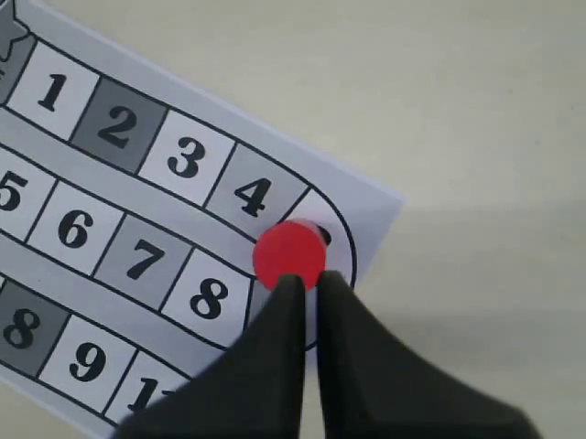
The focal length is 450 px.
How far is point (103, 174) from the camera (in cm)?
27.0
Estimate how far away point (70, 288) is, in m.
0.27
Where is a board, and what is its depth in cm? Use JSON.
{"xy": [143, 187], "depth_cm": 26.7}
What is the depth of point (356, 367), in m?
0.07
